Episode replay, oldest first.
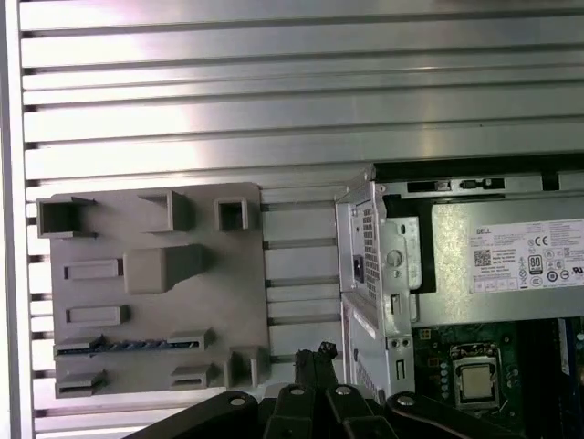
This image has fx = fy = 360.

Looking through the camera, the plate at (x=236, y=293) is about 37.1 cm away.
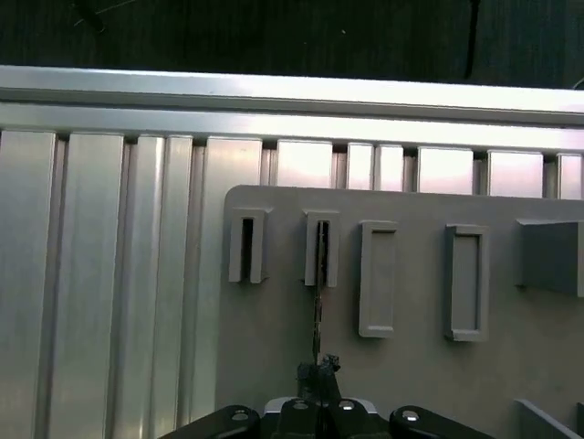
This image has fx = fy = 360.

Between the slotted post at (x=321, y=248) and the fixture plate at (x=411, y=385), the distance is 9.1 cm.
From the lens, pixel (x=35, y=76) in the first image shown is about 38.0 cm away.
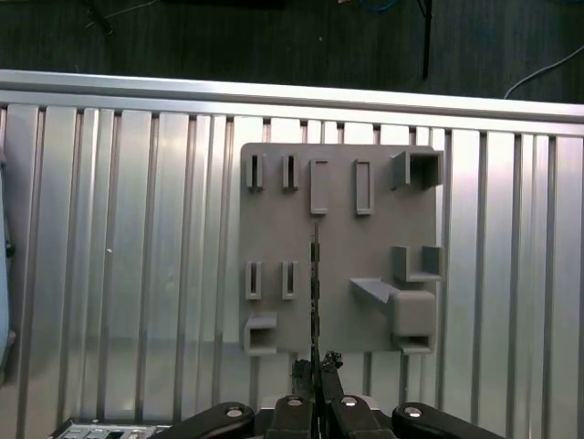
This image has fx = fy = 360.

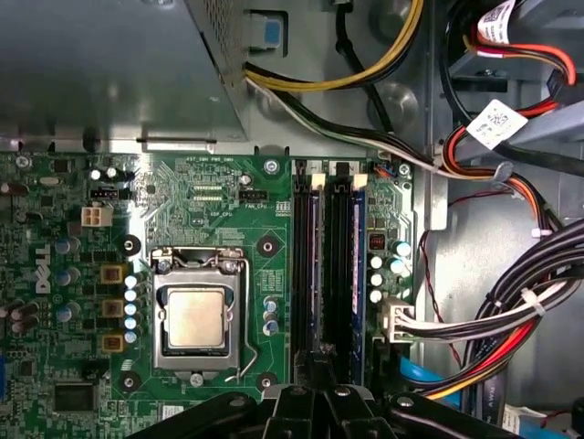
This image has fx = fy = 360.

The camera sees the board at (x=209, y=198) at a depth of 19.6 cm.
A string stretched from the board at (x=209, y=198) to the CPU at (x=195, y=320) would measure 6.6 cm.
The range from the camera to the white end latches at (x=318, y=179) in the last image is 18.2 cm.
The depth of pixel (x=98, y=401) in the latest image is 19.6 cm.
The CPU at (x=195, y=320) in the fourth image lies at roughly 19.1 cm from the camera.
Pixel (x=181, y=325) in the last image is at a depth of 19.1 cm.
